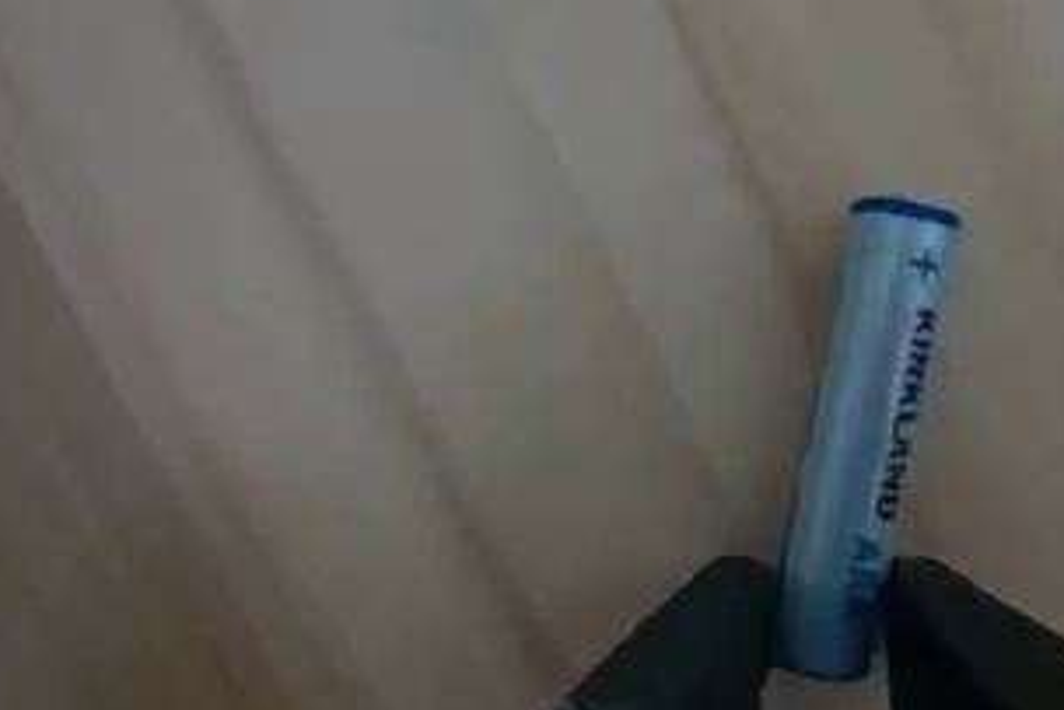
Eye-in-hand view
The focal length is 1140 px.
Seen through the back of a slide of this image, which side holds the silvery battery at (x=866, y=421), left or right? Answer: left
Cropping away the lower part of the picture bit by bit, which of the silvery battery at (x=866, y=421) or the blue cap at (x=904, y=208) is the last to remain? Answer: the blue cap
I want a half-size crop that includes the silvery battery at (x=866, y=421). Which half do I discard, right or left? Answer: left
